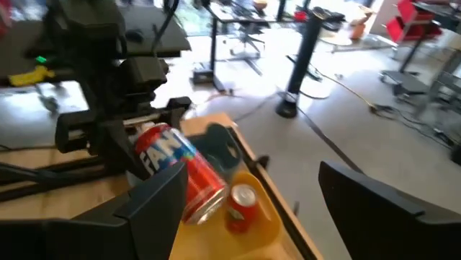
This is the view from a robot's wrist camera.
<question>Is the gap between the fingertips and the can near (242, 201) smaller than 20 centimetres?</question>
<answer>No.</answer>
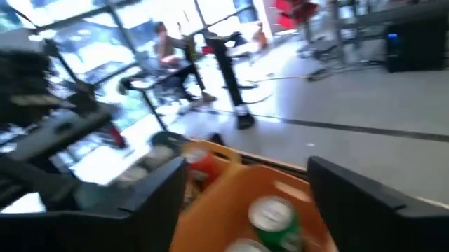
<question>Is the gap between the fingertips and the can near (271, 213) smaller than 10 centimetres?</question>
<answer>No.</answer>
